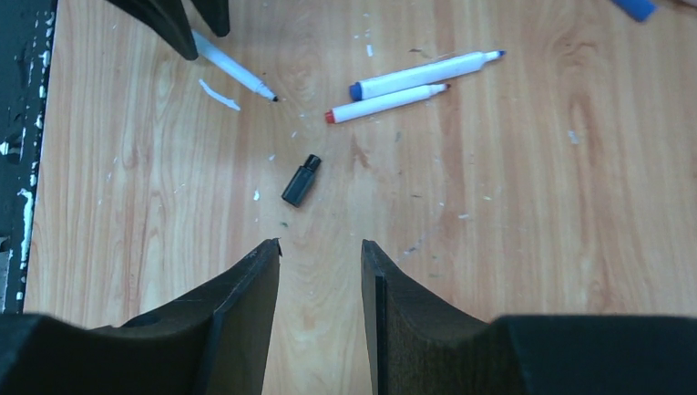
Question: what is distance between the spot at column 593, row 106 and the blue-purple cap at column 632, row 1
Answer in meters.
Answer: ~0.083 m

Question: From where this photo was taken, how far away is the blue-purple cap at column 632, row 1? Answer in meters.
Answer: ~0.287 m

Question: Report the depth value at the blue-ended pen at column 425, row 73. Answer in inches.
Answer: ~10.3 in

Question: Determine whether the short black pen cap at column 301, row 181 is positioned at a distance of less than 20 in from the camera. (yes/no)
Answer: Yes

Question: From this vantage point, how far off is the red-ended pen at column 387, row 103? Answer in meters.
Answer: ~0.258 m

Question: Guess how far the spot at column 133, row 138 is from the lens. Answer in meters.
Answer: ~0.246 m

